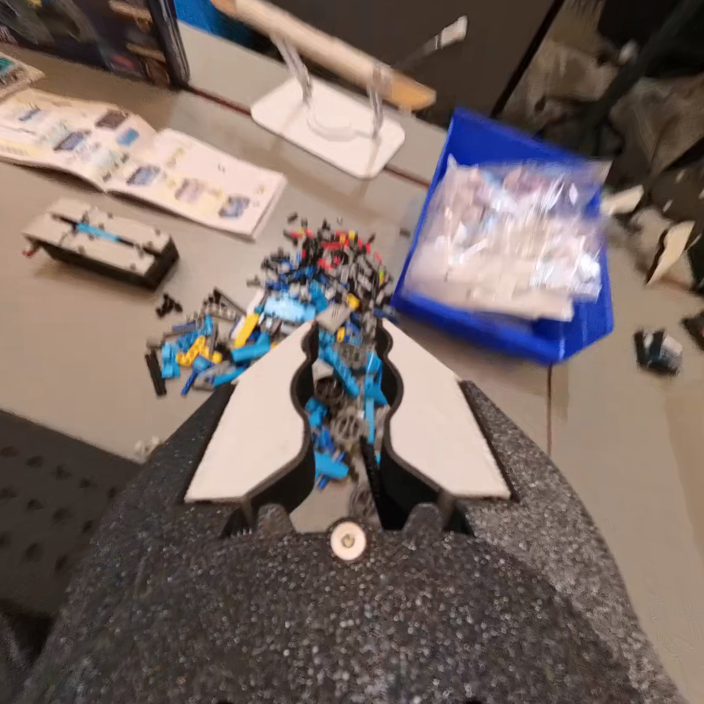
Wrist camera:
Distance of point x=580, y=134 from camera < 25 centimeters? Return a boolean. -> false
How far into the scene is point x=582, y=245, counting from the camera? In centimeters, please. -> Estimated at 32.4 centimeters.
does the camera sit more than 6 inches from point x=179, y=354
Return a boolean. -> true
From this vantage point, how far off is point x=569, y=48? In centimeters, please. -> It's roughly 265.3 centimeters from the lens.
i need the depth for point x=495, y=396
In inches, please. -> The depth is 13.7 inches.
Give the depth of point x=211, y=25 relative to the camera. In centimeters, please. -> 138.8 centimeters from the camera.
